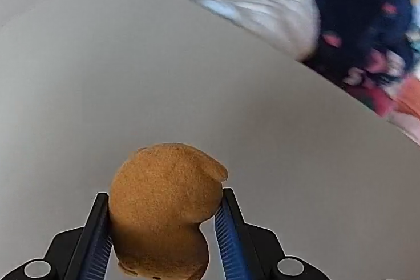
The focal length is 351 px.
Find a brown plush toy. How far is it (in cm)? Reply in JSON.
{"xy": [165, 219], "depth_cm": 10.0}
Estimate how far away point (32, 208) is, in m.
0.25
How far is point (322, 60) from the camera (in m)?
0.42
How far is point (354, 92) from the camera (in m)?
0.44
